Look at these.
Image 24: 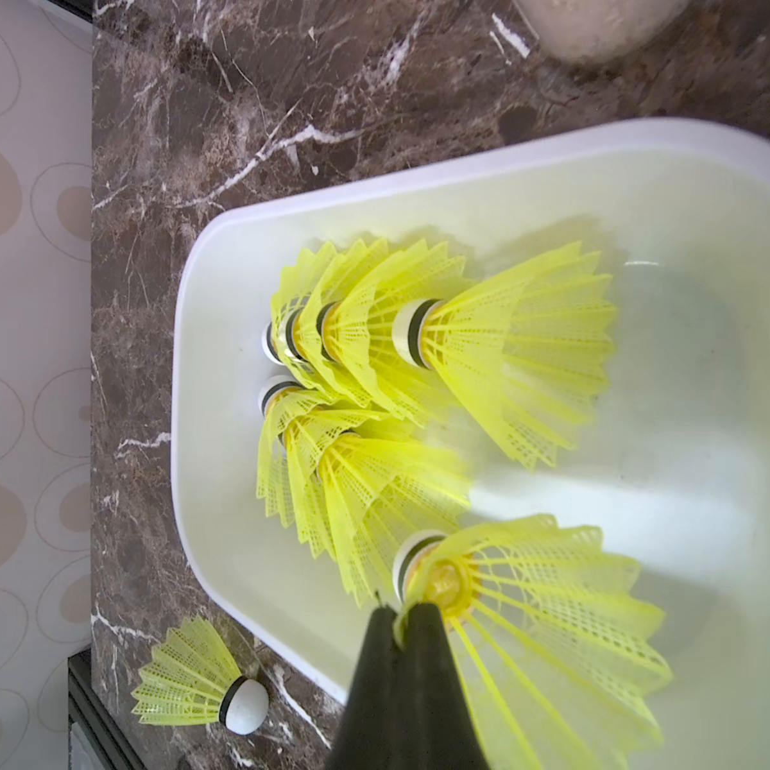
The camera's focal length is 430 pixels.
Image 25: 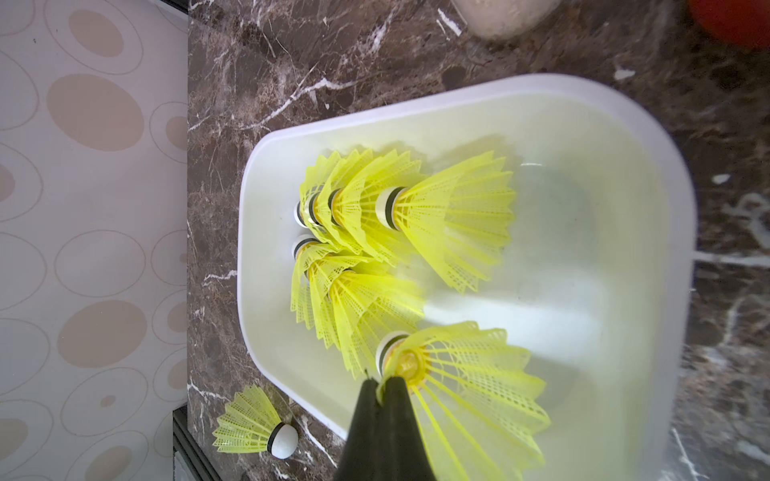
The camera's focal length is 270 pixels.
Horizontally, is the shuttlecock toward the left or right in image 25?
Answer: Left.
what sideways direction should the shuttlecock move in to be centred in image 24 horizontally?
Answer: Right.
